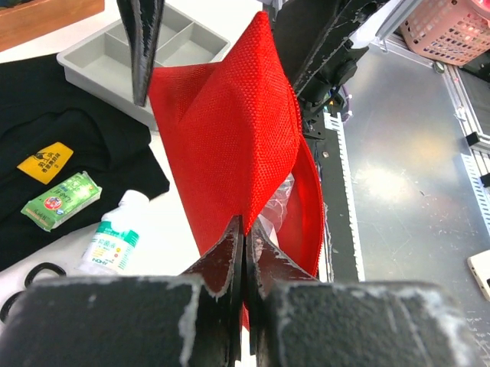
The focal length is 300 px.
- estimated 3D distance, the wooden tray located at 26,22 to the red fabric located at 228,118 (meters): 0.428
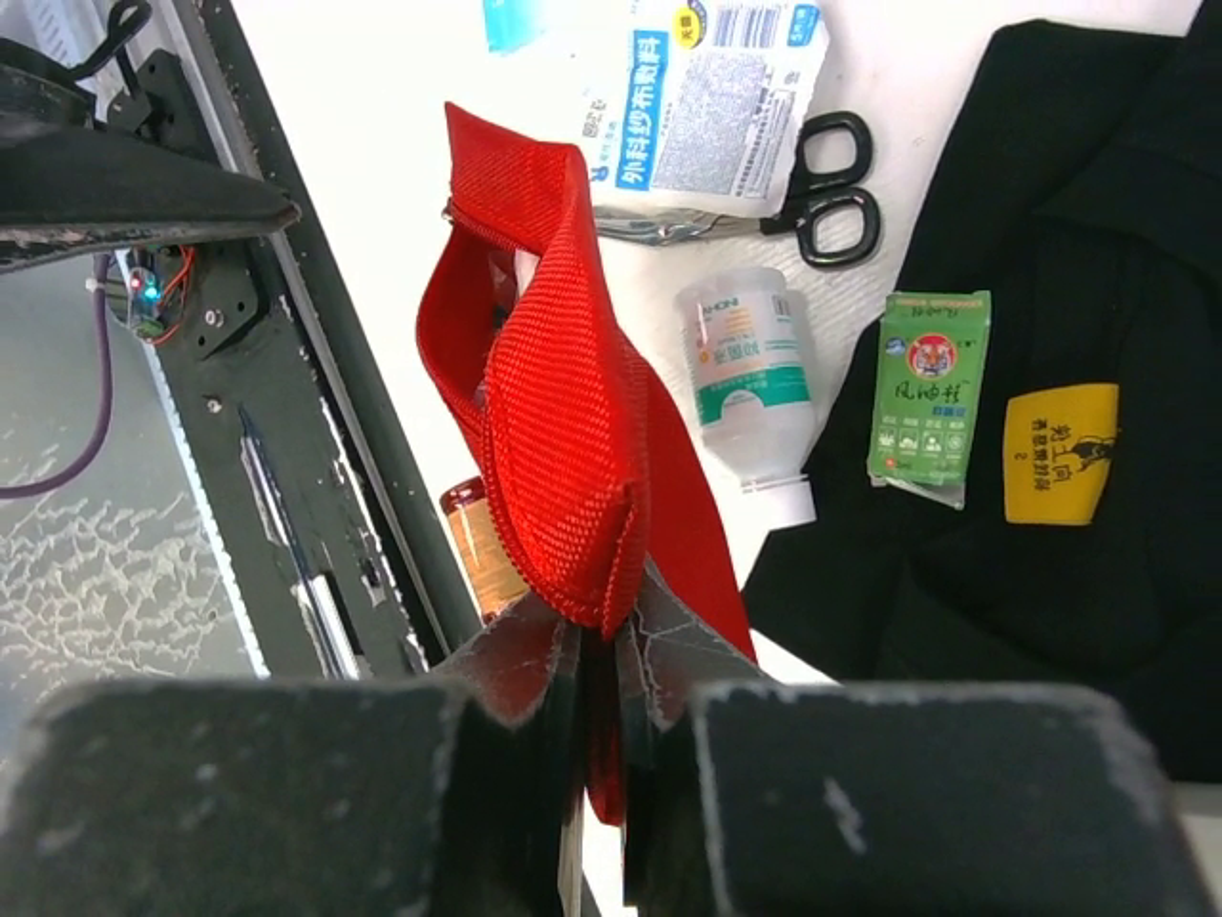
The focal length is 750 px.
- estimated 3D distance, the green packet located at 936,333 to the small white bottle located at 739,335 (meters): 0.068
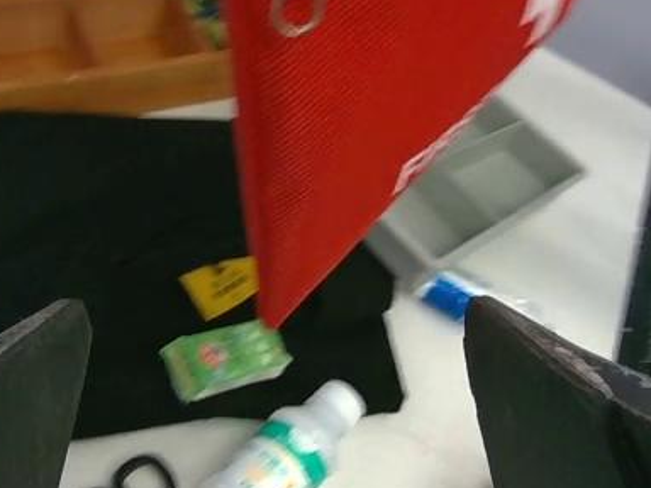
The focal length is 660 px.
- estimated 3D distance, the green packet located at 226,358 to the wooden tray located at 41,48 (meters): 0.311
